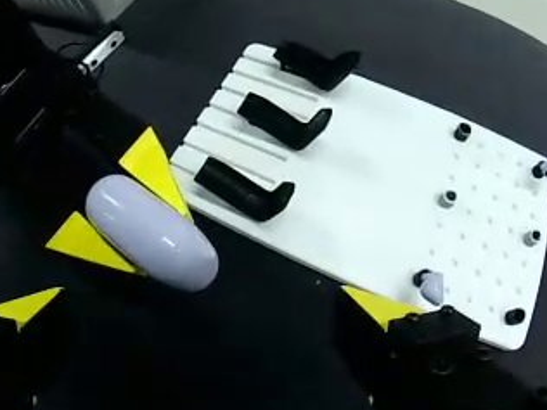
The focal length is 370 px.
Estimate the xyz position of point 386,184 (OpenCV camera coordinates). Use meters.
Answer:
(0.081, -0.013, 0.251)

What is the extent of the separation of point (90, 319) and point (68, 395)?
62 mm

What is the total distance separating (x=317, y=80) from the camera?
0.886ft

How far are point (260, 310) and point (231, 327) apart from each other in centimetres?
2.2

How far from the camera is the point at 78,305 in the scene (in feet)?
0.76

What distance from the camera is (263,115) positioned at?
0.828 ft

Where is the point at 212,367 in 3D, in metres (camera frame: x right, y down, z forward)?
(-0.035, 0.105, 0.215)

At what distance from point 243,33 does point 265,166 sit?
150 millimetres

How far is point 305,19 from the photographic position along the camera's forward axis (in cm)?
32.6

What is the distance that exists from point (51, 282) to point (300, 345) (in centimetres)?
18.5

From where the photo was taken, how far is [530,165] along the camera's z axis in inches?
9.84

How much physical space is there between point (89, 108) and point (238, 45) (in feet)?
0.66

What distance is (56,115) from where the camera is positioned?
14.9 centimetres

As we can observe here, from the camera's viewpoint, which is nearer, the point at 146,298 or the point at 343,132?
the point at 146,298

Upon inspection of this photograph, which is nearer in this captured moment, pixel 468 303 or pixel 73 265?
pixel 468 303

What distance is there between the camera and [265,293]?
0.763 ft

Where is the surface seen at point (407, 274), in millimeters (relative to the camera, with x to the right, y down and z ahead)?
(89, 46, 228)

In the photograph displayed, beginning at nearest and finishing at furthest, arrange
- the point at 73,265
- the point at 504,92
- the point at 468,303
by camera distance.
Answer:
the point at 468,303
the point at 73,265
the point at 504,92

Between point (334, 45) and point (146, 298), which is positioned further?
point (334, 45)

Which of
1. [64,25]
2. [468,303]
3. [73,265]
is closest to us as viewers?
[468,303]

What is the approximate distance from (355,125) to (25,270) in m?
0.28

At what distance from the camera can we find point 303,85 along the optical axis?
0.942 feet

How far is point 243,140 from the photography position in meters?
0.27
